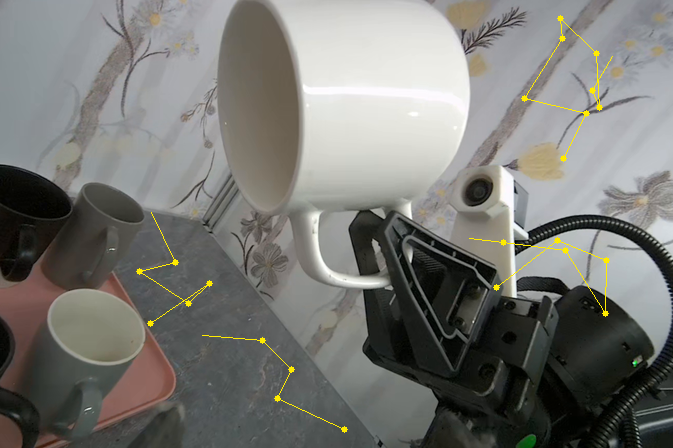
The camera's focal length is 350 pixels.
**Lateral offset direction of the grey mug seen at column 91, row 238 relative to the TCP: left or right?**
Left, that's it.

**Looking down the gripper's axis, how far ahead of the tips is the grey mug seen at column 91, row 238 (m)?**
It's 0.310 m.

